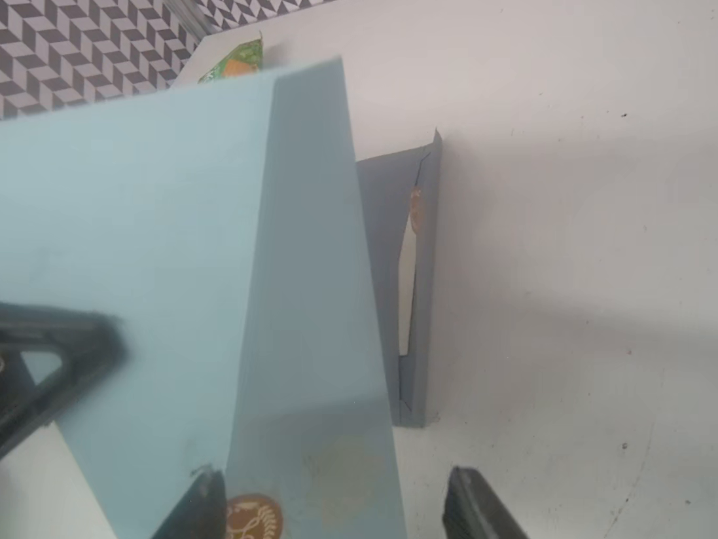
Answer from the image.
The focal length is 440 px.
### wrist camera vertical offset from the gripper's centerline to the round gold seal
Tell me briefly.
Just 0.035 meters down.

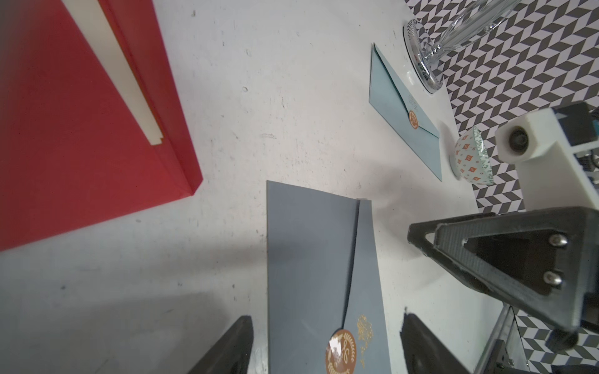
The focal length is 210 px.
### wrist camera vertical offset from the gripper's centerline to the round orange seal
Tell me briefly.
Just 0.070 meters down.

